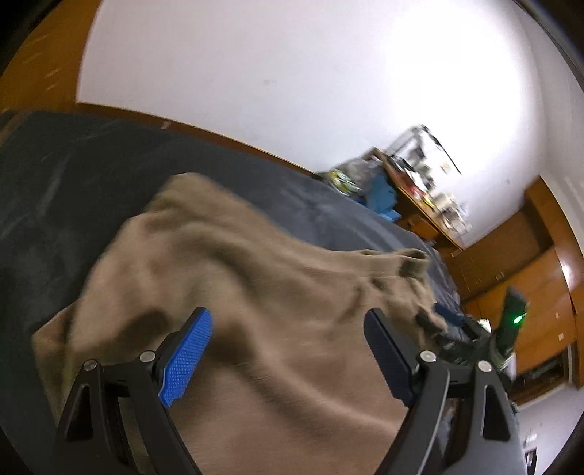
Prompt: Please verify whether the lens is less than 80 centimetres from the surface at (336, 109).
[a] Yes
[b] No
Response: [b] No

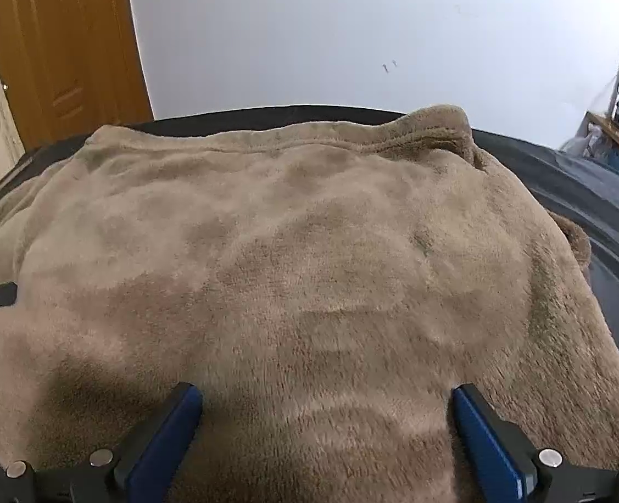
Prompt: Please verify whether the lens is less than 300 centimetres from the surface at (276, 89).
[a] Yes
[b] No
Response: [a] Yes

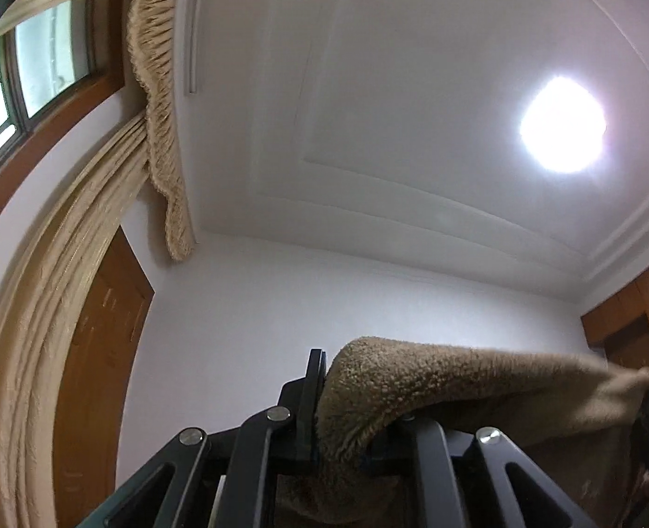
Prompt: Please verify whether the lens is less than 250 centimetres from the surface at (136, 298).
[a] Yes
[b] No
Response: [a] Yes

